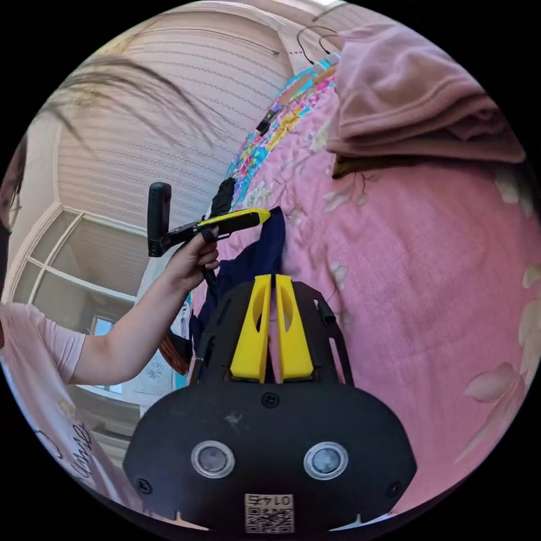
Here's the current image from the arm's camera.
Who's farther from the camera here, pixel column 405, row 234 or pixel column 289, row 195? Pixel column 289, row 195
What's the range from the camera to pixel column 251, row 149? 27.6 inches
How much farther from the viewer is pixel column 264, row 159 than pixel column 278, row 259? 8.5 inches
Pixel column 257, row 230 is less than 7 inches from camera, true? Nope
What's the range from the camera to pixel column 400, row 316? 3.6 inches
